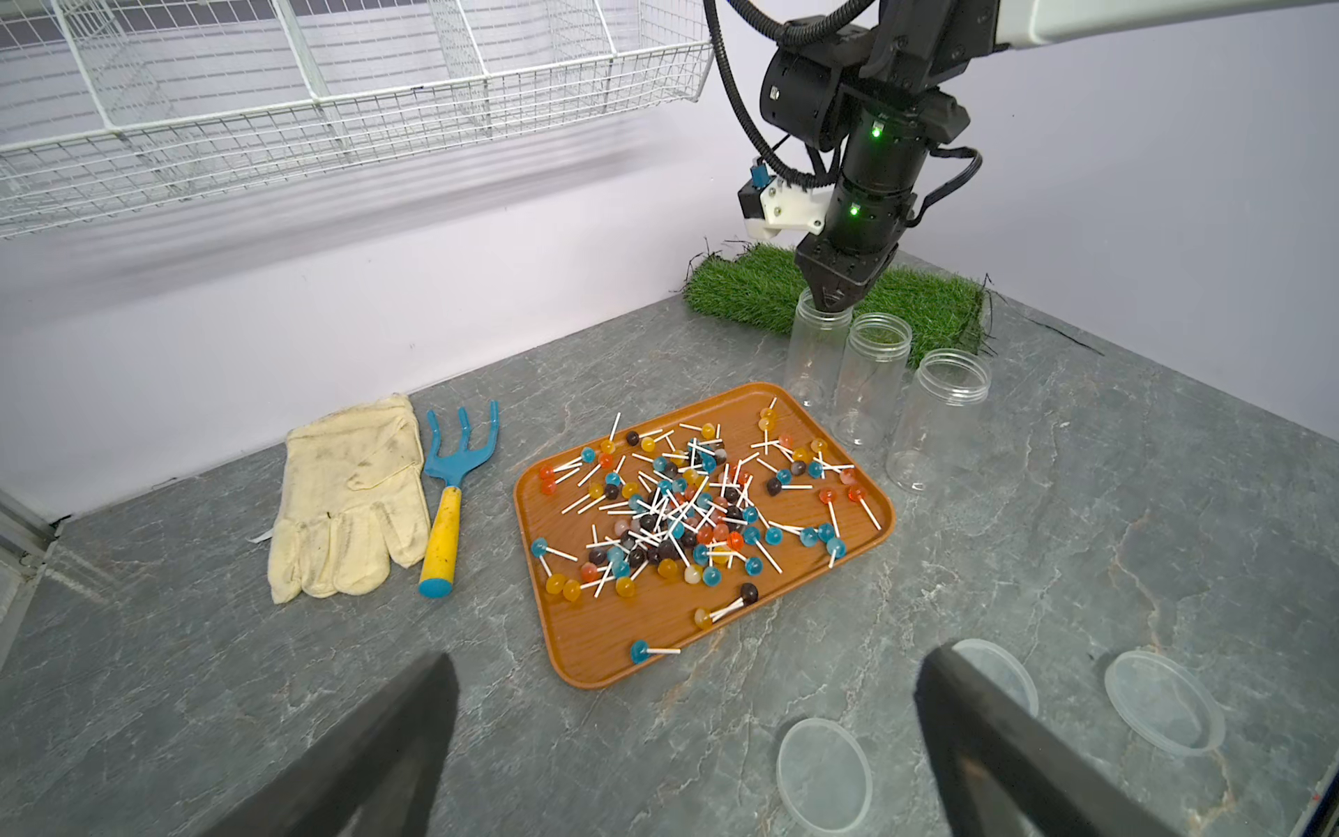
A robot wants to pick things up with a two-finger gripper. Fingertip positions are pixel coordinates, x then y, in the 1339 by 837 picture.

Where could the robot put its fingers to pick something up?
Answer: [[900, 381], [995, 412]]

